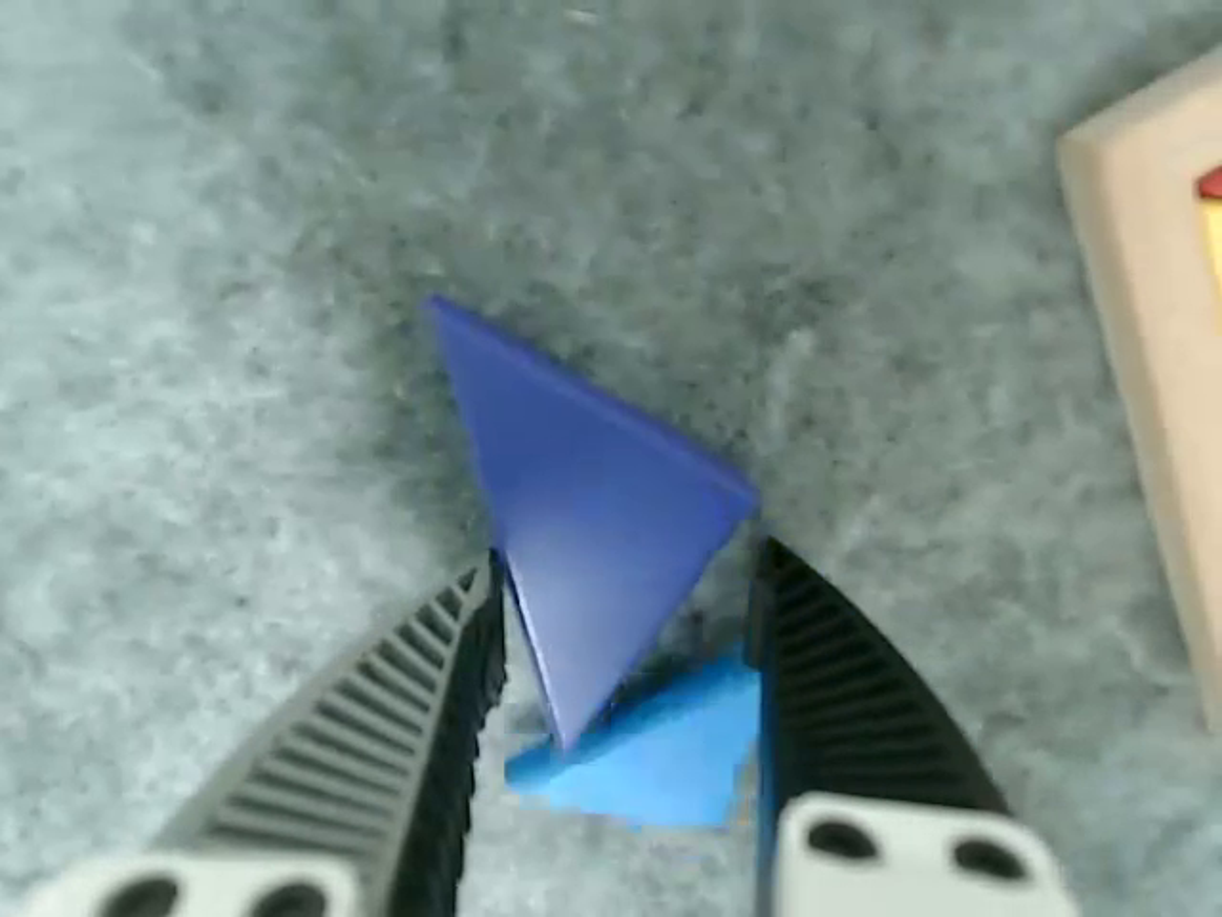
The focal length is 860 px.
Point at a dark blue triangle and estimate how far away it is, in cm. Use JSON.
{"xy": [613, 511], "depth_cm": 11.3}
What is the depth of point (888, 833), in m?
0.07
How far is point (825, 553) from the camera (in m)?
0.13
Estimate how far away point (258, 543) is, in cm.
12.1
